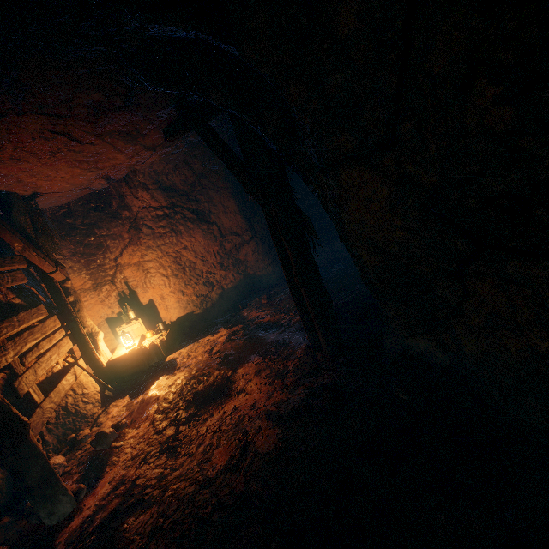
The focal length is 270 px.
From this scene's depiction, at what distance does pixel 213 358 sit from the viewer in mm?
5695

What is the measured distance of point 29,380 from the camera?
406 cm

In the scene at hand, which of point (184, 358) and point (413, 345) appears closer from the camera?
point (413, 345)

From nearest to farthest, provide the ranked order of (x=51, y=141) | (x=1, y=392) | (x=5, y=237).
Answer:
(x=51, y=141)
(x=1, y=392)
(x=5, y=237)

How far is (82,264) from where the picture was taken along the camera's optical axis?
753cm

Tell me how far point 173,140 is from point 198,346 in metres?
4.43

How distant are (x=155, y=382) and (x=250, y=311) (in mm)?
3255

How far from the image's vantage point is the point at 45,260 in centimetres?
528

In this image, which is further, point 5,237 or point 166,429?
point 5,237

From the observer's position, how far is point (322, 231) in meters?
9.76

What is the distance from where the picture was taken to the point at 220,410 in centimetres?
428

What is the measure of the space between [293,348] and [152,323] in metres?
5.20

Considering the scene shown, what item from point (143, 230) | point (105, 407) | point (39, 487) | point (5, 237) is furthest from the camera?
point (143, 230)

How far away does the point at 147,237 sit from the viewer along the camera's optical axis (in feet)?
25.5

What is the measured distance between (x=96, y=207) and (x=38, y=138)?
4.07 m

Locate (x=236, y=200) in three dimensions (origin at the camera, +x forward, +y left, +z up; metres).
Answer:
(8.29, 1.15, 2.24)

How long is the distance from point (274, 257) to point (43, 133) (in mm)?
6687

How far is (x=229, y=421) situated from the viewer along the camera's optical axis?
13.0 feet

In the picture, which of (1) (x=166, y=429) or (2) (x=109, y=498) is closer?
(2) (x=109, y=498)

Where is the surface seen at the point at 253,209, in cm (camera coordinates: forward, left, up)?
(875, 67, 206)

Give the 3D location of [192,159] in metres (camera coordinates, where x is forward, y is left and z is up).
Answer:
(7.36, 2.20, 3.07)

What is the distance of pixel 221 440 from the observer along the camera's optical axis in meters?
3.60

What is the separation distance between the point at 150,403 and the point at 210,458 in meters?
2.11
